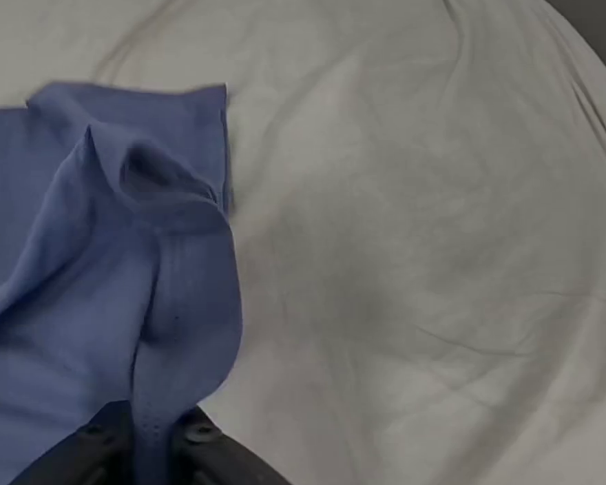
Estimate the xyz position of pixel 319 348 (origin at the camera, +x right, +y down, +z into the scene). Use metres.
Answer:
(0.012, 0.059, 0.220)

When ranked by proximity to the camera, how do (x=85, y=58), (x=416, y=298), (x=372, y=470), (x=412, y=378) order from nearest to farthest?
(x=372, y=470)
(x=412, y=378)
(x=416, y=298)
(x=85, y=58)

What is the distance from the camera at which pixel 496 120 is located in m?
0.320

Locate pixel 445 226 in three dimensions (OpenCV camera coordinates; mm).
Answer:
(100, -10, 268)

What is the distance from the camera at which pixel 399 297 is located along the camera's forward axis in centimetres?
24.1

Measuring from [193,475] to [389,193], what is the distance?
23.2 cm

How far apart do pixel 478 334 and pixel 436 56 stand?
251 mm

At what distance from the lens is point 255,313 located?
0.223 meters

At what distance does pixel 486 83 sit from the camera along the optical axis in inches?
13.38

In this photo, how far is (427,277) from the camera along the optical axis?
0.250 meters

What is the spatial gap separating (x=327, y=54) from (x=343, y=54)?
15mm

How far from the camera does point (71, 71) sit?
28.6cm

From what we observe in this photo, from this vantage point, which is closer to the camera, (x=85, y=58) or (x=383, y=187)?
(x=383, y=187)

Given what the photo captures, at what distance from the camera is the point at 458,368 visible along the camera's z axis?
0.226m

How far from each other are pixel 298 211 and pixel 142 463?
0.637ft

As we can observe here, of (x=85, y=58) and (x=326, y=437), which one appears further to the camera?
(x=85, y=58)

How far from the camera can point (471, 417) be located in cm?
21.2

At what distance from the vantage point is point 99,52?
30.0cm

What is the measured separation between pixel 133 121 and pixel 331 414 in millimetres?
233

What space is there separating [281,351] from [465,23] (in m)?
0.388

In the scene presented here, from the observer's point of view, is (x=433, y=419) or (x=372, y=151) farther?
(x=372, y=151)

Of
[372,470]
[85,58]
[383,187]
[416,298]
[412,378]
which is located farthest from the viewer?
[85,58]

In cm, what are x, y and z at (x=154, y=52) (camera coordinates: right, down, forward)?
(-12.3, -17.3, 30.7)
